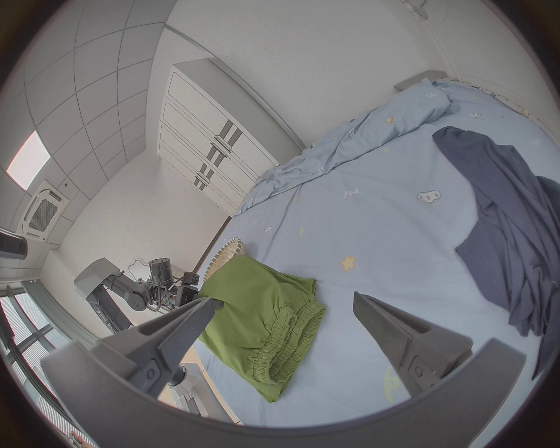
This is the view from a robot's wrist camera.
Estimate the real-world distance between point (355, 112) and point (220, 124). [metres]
1.31 metres

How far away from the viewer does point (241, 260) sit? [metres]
0.36 metres

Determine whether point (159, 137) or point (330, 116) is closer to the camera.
Point (330, 116)

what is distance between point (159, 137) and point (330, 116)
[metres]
2.24 metres

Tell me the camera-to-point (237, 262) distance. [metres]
0.36 metres

